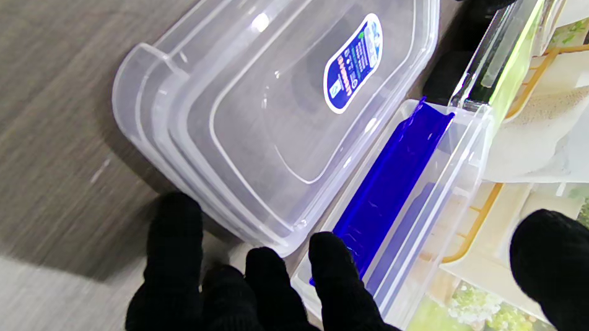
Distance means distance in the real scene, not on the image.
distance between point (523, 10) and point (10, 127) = 373 mm.
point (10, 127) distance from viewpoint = 85 mm.
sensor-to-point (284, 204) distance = 197 mm.
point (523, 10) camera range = 299 mm.
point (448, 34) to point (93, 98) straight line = 311 mm.
